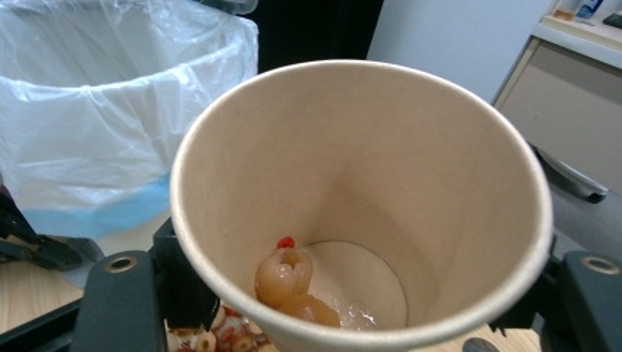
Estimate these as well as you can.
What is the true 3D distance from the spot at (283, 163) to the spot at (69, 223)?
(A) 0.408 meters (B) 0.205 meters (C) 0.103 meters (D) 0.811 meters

(B) 0.205 meters

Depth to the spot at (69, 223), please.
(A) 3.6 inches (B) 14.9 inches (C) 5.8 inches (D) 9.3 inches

(D) 9.3 inches

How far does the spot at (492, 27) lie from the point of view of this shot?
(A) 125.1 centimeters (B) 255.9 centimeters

(A) 125.1 centimeters

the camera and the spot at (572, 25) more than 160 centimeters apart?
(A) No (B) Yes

(A) No

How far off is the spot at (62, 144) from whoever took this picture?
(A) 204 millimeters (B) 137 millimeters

(A) 204 millimeters

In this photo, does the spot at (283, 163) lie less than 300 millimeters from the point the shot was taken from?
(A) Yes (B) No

(A) Yes

